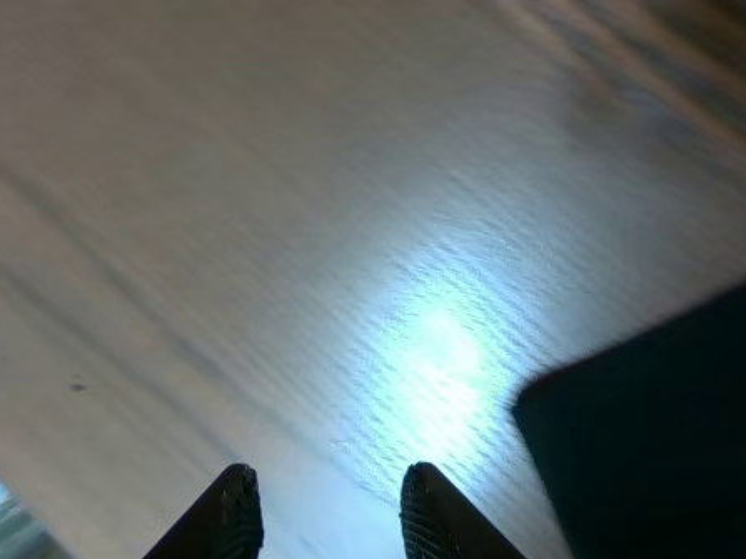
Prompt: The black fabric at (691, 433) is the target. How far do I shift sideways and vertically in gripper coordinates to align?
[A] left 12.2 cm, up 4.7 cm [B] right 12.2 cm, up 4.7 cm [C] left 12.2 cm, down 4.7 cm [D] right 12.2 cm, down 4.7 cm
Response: [D]

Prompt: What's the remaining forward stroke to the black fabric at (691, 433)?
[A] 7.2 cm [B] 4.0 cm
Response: [A]

